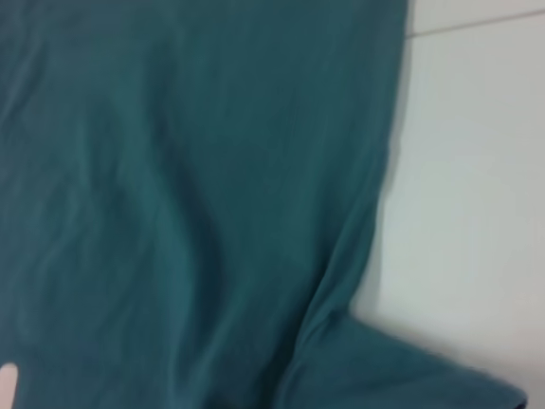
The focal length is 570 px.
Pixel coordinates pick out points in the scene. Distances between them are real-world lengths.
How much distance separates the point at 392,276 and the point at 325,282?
0.029 metres

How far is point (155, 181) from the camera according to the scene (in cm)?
31.1

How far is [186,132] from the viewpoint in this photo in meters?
0.323

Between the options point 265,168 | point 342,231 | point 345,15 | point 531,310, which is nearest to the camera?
point 531,310

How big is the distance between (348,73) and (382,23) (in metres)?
0.038

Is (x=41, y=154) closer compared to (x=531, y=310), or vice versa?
(x=531, y=310)

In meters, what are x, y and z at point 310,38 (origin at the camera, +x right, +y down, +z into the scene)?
(0.022, -0.096, 0.332)

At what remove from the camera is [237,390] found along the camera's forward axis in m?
0.235

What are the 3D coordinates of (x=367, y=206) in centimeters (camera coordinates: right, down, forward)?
(4.3, 0.1, 26.1)

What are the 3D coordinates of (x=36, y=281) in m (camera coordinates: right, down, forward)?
(-0.122, 0.040, 0.302)

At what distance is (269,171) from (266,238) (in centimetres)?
3.9

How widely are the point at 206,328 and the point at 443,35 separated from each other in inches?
7.57

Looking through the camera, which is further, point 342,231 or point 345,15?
point 345,15

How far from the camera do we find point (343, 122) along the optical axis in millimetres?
292

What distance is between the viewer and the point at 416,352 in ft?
0.735

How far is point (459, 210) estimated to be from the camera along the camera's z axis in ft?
0.817

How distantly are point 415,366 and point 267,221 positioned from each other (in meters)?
0.095

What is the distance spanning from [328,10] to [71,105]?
0.560ft

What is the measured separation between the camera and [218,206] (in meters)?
0.289

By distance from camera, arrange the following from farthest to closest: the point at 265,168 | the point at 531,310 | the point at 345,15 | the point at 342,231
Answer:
the point at 345,15
the point at 265,168
the point at 342,231
the point at 531,310

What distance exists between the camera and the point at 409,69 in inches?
11.71

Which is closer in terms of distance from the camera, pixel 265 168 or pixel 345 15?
pixel 265 168

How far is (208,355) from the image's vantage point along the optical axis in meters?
0.246
